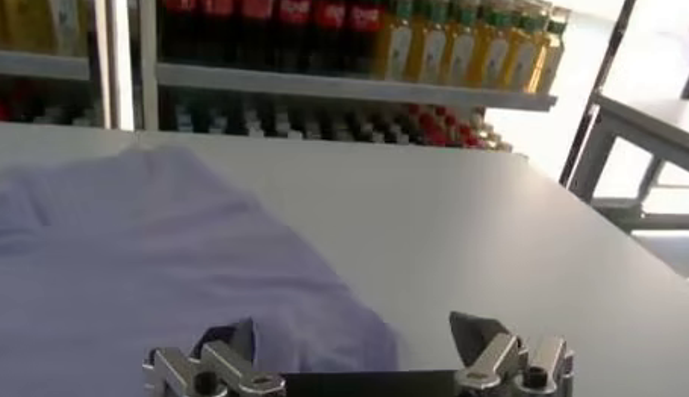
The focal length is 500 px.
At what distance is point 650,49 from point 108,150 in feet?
6.987

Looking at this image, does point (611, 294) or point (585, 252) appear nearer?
point (611, 294)

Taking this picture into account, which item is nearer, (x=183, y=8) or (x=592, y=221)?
(x=592, y=221)

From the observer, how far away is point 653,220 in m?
2.367

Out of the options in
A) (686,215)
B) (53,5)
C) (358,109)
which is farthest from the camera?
(686,215)

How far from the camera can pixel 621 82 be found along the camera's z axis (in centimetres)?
199.6

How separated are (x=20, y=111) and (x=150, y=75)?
290mm

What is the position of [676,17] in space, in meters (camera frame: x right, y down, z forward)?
(1.253, -0.682, 1.919)

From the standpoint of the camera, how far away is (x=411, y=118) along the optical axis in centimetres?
131.7

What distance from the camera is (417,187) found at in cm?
45.8

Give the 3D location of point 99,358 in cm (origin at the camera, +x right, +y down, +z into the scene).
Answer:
(-11.4, 7.4, 22.8)

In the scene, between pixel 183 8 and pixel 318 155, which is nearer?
pixel 318 155

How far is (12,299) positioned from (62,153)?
187 millimetres

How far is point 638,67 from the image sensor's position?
6.502 ft

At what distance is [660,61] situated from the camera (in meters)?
1.994

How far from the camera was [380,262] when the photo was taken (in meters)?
0.339

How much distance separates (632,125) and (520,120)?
91.8cm

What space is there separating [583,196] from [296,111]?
692 millimetres

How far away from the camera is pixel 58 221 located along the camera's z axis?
12.60 inches

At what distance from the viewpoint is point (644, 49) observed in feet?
6.400

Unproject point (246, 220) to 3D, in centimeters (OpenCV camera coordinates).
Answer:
(-7.1, 1.6, 35.9)

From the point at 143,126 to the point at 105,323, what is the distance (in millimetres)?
731

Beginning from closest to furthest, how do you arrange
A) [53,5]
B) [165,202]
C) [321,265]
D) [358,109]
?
[321,265], [165,202], [53,5], [358,109]
